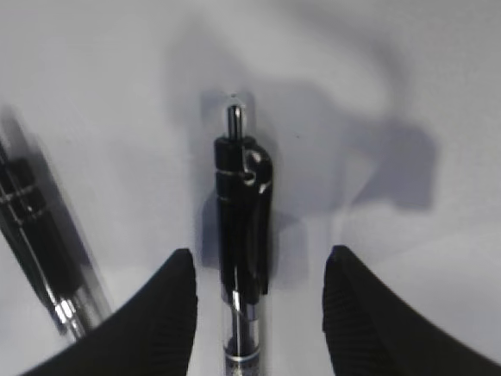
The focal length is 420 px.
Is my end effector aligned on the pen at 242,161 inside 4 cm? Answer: yes
